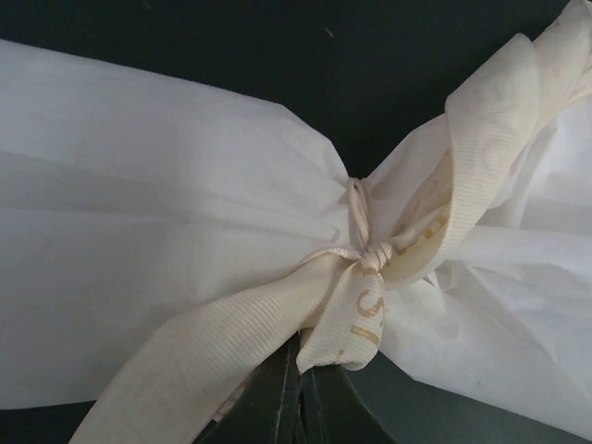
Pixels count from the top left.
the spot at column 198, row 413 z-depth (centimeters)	8
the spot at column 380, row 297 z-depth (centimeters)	9
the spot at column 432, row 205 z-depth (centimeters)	10
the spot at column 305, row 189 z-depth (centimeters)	13
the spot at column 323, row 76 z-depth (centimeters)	15
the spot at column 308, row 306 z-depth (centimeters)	9
